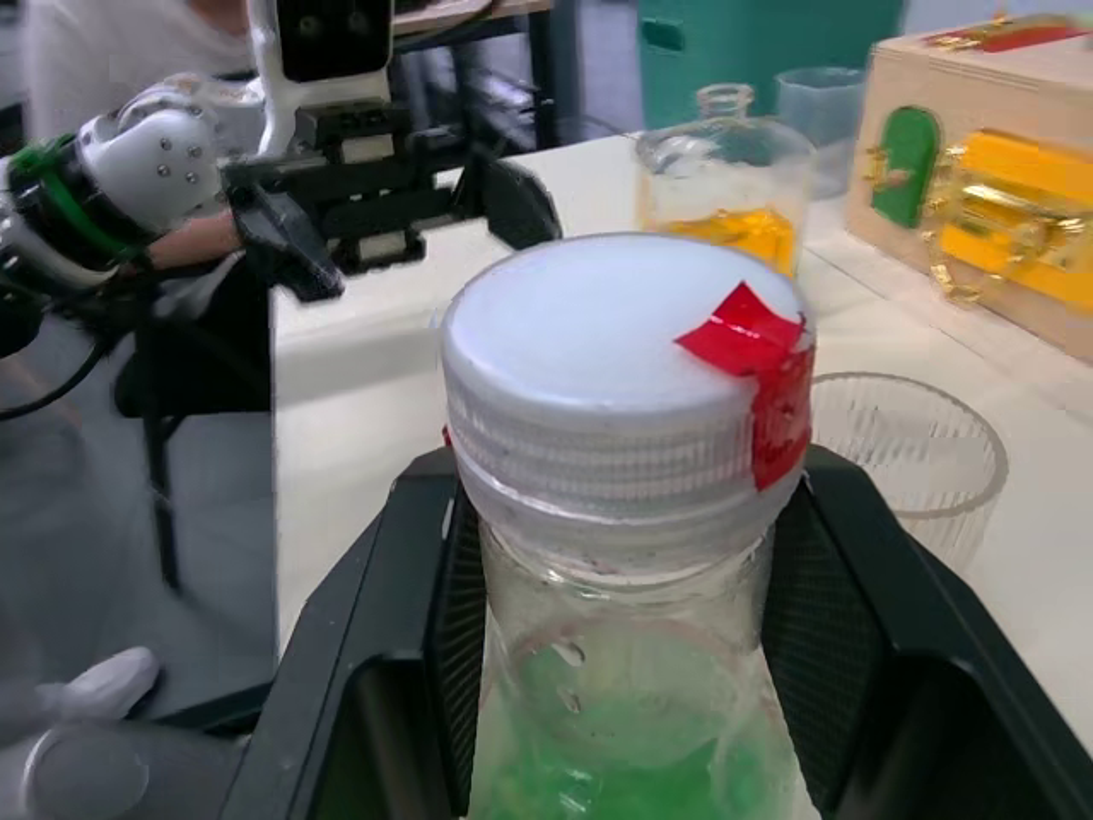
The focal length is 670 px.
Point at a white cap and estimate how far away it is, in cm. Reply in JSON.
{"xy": [602, 443], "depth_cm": 5.6}
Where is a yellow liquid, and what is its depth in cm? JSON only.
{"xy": [764, 234], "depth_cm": 36.9}
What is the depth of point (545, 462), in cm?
5.8
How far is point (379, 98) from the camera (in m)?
0.254
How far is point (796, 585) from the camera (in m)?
0.072
